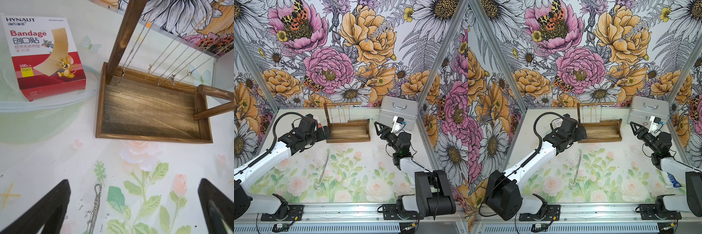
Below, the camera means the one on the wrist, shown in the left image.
In the wrist view, how should the gripper be shifted to sit in line with the red-and-white bandage box seen at (43, 58) (centimeters)? left by 16.1 cm, up by 6.4 cm
What is the remaining forward travel for the fingers to reach the red-and-white bandage box seen at (43, 58) (centimeters)? 18.3 cm
